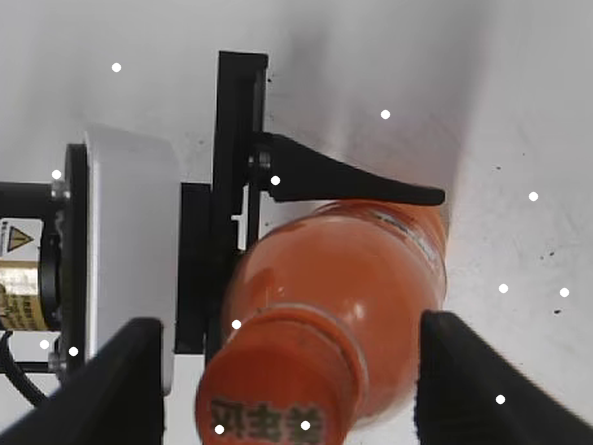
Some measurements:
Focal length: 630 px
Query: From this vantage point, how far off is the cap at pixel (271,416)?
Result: About 0.111 m.
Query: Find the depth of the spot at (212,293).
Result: 0.221 m or so.
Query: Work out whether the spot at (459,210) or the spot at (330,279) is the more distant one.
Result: Looks like the spot at (459,210).
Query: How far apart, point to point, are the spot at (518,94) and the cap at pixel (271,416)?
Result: About 0.264 m, straight-line.
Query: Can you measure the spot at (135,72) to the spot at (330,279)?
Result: Just about 0.266 m.
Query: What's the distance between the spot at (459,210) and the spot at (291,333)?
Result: approx 0.238 m
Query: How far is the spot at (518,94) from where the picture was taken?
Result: It's about 0.326 m away.
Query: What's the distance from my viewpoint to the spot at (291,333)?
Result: The depth is 0.118 m.
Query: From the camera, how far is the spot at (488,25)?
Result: That's 0.326 m.
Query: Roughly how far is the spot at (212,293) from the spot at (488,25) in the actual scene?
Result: Close to 0.207 m.
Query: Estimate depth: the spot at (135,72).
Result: I'd estimate 0.377 m.
